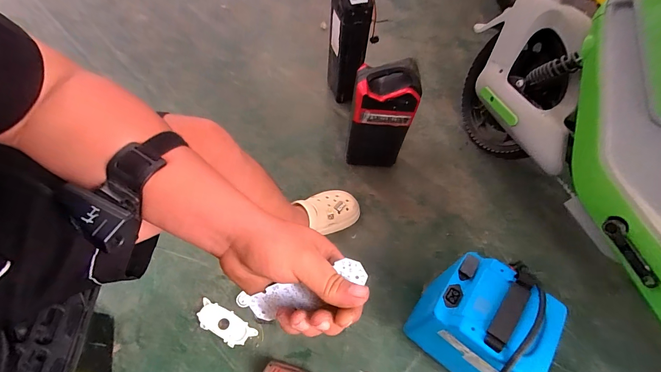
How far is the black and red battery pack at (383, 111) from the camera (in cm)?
84.8
